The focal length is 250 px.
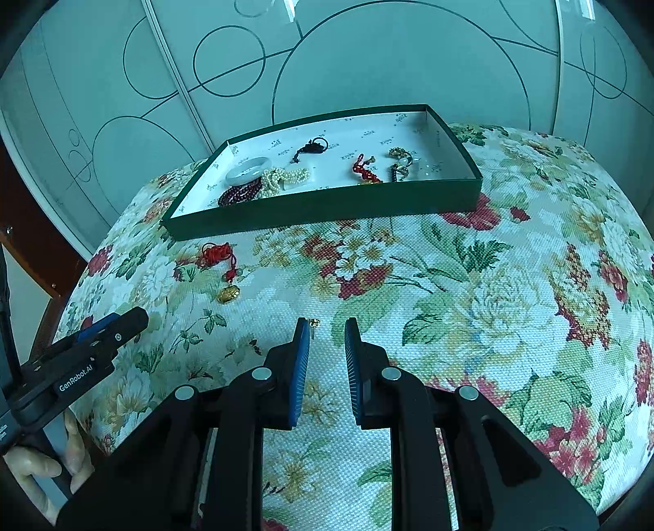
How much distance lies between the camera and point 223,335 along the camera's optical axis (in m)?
0.174

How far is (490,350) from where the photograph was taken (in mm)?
123

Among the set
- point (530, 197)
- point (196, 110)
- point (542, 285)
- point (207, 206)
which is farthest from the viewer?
point (196, 110)

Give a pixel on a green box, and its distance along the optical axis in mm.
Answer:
(327, 204), 209 mm

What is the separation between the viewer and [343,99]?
0.364m

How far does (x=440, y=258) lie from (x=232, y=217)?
0.618ft

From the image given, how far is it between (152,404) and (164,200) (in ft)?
1.160

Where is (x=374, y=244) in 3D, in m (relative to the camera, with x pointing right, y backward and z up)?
(0.037, -0.197, 0.015)

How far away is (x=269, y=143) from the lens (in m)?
0.370

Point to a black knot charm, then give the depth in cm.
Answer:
(311, 146), 31.5 cm

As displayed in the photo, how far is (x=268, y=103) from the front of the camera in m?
0.386

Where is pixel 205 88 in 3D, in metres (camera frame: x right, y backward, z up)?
(-0.237, -0.358, 0.341)

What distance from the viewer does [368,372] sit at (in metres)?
0.081

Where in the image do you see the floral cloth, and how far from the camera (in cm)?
(470, 286), 15.3 cm

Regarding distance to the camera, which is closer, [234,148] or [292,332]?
[292,332]

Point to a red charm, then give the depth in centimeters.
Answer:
(364, 170), 24.6 centimeters

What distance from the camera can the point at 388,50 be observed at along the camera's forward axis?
28.1 cm

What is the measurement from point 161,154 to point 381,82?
20.88 inches

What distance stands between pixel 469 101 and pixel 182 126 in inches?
22.69

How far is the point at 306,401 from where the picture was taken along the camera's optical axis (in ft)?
0.434

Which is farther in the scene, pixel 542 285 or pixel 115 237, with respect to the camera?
pixel 115 237

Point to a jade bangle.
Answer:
[247,172]
